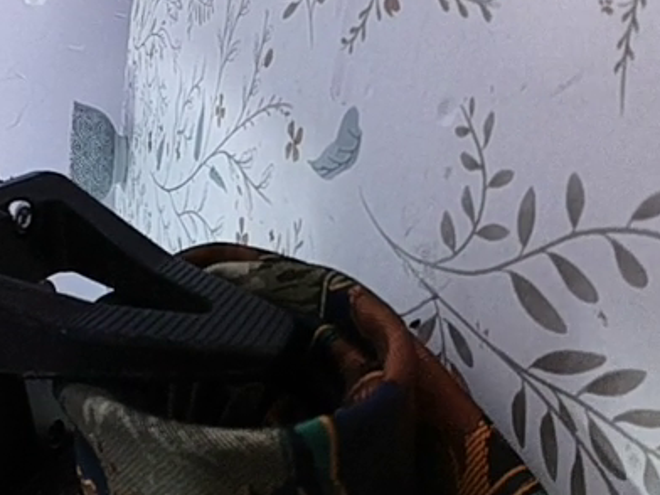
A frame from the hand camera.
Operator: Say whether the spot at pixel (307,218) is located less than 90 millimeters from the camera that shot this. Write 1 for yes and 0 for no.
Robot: 0
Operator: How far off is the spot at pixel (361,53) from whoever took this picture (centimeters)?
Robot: about 12.8 centimeters
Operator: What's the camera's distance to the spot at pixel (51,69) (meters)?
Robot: about 0.612 meters
